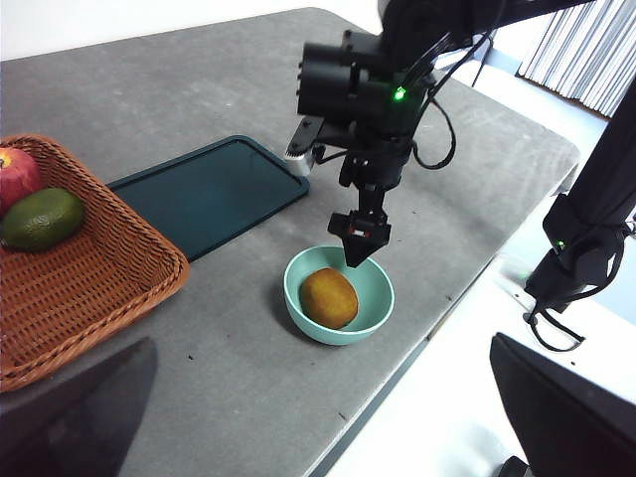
Input: How far away along the pointing direction is the mint-green bowl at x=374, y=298 from the gripper fingertips? (in inches) Just the number.
Output: 13.6
Input: How far ahead of your fingertips is the brownish-orange fruit, counting only the way the gripper faces? (in inches) Just the number.
Output: 12.6
Input: Is the wicker basket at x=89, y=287 found on the right side of the jaws from the camera's view? (yes/no)
Output: No
Input: How much do the fingers need to go left or right to get in line with the green fruit? (in inches) Just the number. Positive means right.
Output: -11.3
Input: Distance the end effector must still advance to draw even with the green fruit? (in inches) Just the number.
Output: 12.9
Input: Looking down the gripper's axis, how far ahead of the tips is the wicker basket? (in inches) Just the number.
Output: 12.3
Input: how far is the mint-green bowl off the gripper centerline, left or right? (in inches) Just the number. Use signs: + is right.
Output: +2.1
